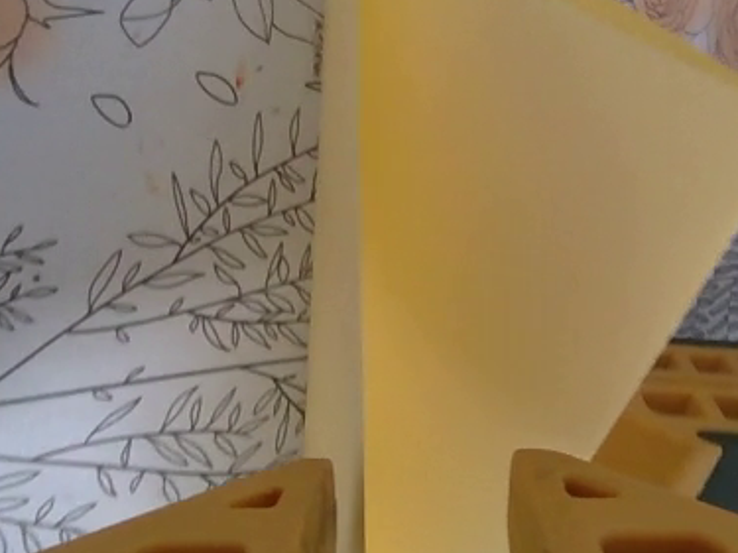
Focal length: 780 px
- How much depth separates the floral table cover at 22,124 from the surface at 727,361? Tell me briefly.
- 6.2 centimetres.
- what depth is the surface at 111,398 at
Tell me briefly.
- Depth: 12.0 centimetres.
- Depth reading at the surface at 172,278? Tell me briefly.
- Approximately 12.0 centimetres.
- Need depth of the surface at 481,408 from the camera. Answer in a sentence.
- It's 12.2 centimetres away.
